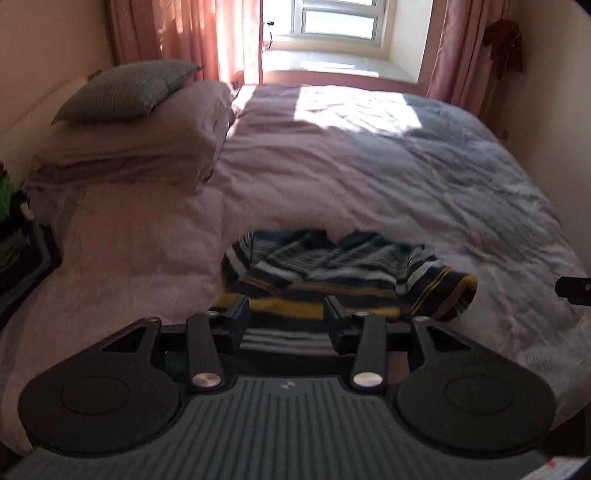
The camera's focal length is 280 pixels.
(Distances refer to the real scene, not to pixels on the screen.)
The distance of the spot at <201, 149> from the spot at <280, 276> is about 16.0 inches.
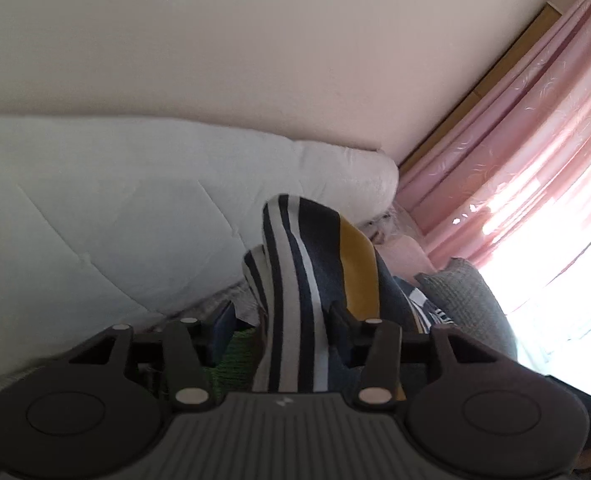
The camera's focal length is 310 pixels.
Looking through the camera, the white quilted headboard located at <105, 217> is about 10.6 inches away.
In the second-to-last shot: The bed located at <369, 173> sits 30.6 inches from the camera.
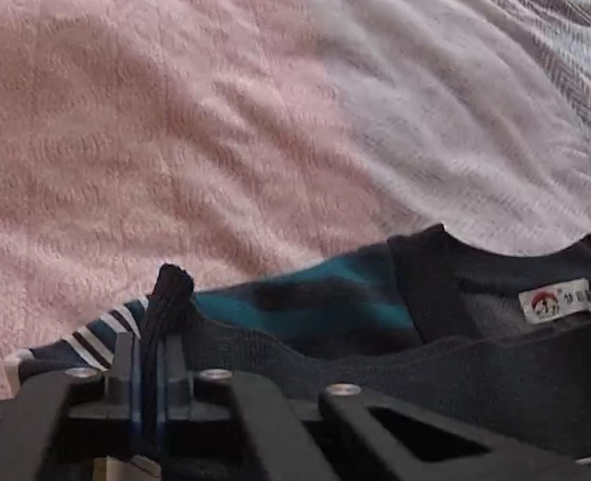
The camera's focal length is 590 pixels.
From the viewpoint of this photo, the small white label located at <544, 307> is 11.4 inches away.
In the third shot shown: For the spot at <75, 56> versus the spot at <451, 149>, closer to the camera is the spot at <75, 56>.
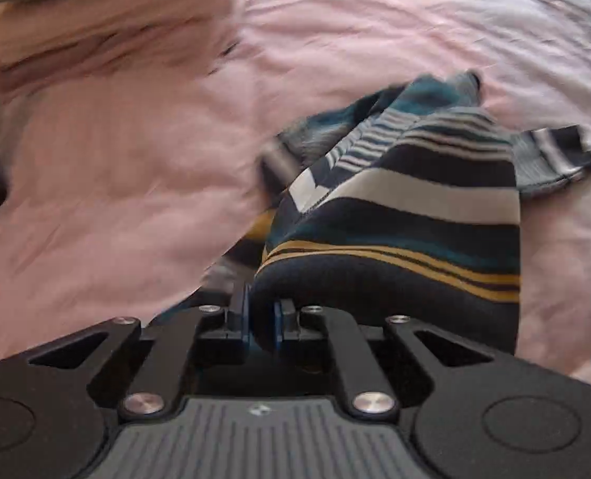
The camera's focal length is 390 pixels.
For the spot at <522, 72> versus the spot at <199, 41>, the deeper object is the spot at <199, 41>.
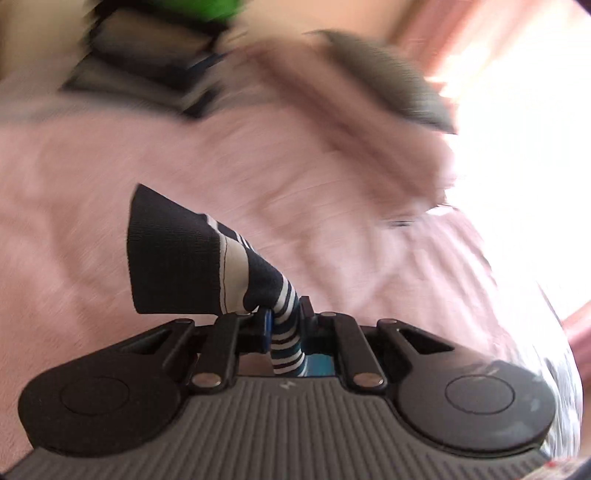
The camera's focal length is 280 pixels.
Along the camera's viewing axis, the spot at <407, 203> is 22.3 inches out.
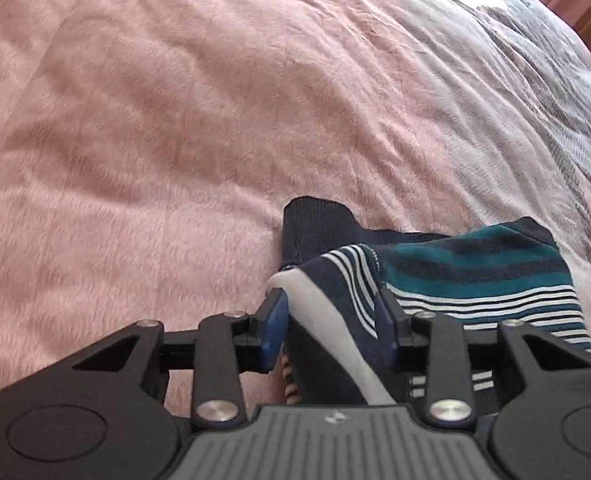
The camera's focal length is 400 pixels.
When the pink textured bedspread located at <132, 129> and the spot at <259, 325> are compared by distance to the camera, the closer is the spot at <259, 325>.
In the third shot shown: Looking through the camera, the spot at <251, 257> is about 10.9 inches away.
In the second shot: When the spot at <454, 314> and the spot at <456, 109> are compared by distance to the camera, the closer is the spot at <454, 314>.
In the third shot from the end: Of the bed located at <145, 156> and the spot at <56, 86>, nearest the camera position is the bed located at <145, 156>.
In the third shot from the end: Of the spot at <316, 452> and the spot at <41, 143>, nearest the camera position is the spot at <316, 452>.
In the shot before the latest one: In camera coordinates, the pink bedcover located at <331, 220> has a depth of 18.3 inches.
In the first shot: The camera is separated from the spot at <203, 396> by 2.1 inches.
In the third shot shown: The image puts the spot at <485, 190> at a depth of 13.8 inches.
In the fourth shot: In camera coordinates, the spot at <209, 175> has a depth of 19.7 inches.
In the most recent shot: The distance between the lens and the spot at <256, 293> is 9.1 inches.
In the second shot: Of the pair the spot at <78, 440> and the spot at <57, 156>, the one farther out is the spot at <57, 156>.
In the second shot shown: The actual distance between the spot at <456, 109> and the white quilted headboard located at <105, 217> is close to 71.1 inches.
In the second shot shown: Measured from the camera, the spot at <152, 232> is 12.8 inches away.
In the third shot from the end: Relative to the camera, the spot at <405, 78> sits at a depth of 20.4 inches.
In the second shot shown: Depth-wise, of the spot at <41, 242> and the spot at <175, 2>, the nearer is the spot at <41, 242>.
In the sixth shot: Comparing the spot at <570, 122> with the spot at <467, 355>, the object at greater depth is the spot at <570, 122>.
